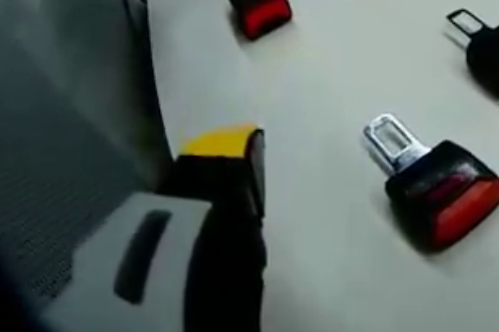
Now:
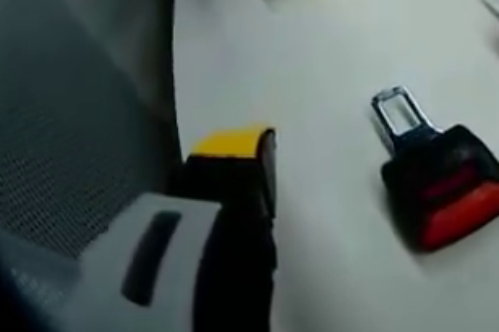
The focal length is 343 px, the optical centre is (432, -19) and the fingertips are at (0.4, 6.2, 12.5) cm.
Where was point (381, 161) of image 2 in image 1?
[382, 180]
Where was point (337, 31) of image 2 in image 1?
[319, 73]
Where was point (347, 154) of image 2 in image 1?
[348, 179]
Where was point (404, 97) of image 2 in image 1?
[392, 124]
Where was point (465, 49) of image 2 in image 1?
[436, 78]
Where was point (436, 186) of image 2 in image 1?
[436, 190]
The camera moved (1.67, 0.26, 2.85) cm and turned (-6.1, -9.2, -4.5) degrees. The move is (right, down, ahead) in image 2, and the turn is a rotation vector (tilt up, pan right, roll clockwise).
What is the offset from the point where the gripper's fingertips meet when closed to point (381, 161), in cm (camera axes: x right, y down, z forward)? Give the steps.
In image 1: (382, 180)
Lens distortion: too large to triangulate
Depth by eye ~ 15.7 cm
Right of the camera ~ -2.6 cm
Down from the camera ~ 9.2 cm
From the fingertips = (right, down, depth) - fingertips = (-2.6, 9.2, 15.7) - (0.4, 6.2, 12.5) = (-3.0, 3.0, 3.2) cm
Between the fingers? no
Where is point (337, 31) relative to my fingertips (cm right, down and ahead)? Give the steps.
In image 1: (319, 73)
Lens distortion: too large to triangulate
Depth by eye ~ 23.1 cm
Right of the camera ~ -6.6 cm
Down from the camera ~ 3.5 cm
From the fingertips = (right, down, depth) - fingertips = (-6.6, 3.5, 23.1) - (0.4, 6.2, 12.5) = (-7.0, -2.7, 10.6) cm
Between the fingers? no
